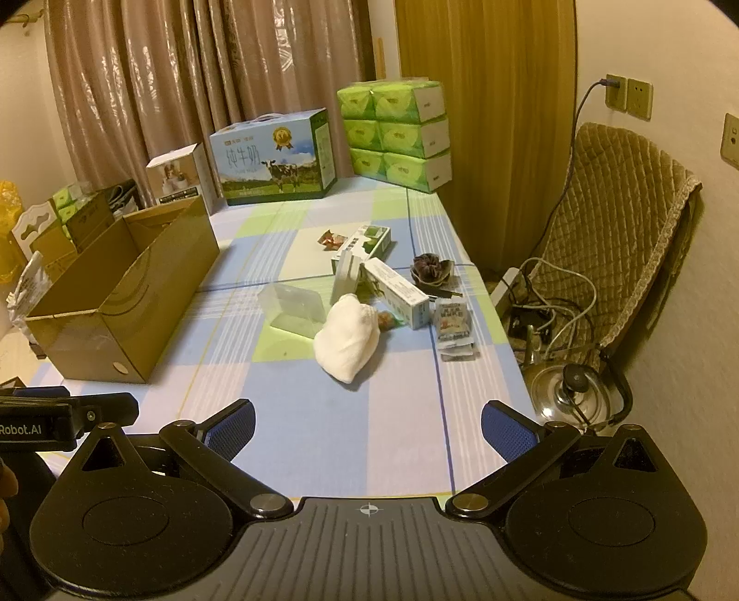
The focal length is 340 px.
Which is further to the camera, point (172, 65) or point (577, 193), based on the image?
point (172, 65)

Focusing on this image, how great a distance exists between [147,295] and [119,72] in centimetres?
169.4

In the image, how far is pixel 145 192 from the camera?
1.50 m

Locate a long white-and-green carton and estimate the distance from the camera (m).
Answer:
(397, 291), 0.430 m

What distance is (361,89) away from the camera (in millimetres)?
666

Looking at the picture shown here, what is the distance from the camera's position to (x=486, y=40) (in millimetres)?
615

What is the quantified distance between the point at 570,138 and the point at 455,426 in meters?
0.95

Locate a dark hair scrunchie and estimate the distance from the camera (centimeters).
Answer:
(432, 271), 46.4 centimeters

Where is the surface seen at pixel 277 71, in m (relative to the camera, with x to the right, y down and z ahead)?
(-0.410, -1.138, 1.250)

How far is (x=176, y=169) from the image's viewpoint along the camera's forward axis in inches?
26.65

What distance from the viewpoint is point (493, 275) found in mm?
1053

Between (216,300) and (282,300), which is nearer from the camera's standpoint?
(282,300)

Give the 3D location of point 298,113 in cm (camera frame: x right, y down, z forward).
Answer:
(-16.2, -48.9, 70.3)

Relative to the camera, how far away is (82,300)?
0.46 m

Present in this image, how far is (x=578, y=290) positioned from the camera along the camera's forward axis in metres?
0.80

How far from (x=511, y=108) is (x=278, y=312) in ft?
2.63

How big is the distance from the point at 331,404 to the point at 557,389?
33.4 cm

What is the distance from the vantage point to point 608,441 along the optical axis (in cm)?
7.1

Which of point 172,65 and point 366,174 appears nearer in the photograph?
point 366,174
